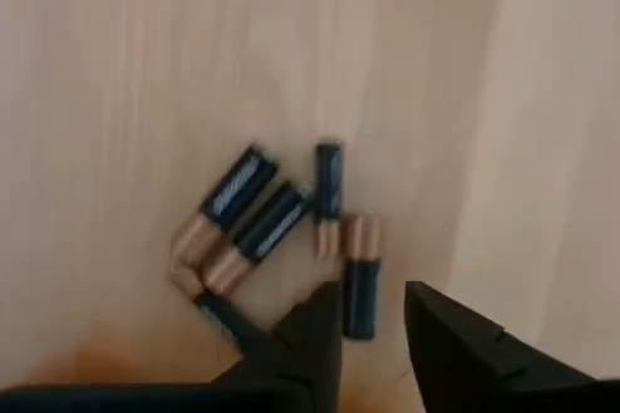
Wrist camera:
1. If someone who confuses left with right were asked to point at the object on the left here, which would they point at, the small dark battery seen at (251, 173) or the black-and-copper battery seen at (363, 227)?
the black-and-copper battery
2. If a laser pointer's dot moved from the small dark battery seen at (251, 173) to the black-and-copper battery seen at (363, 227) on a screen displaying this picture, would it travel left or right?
right
